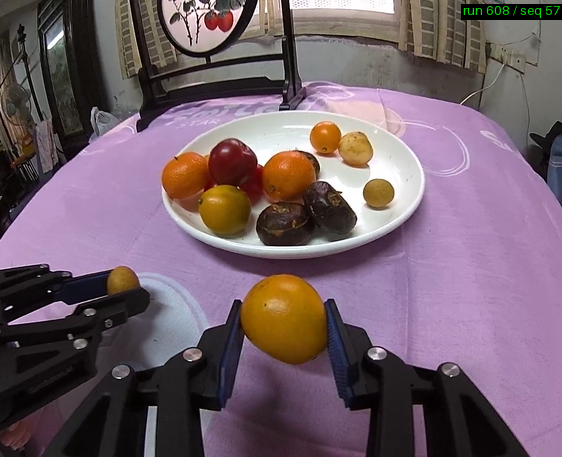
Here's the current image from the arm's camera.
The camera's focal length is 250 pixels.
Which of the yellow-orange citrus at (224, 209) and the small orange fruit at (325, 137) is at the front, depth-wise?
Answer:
yellow-orange citrus
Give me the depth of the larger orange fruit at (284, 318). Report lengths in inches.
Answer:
3.8
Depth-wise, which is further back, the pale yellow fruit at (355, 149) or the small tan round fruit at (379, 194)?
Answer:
pale yellow fruit
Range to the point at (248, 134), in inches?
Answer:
12.5
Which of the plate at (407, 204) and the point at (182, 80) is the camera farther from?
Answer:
point at (182, 80)
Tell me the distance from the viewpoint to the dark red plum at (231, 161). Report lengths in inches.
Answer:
7.3
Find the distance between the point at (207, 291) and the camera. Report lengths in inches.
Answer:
6.8
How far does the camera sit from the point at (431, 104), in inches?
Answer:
15.6
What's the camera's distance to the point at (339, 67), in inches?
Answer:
34.1
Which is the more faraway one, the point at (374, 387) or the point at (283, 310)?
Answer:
point at (283, 310)
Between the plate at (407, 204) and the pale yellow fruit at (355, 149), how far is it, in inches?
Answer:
3.8
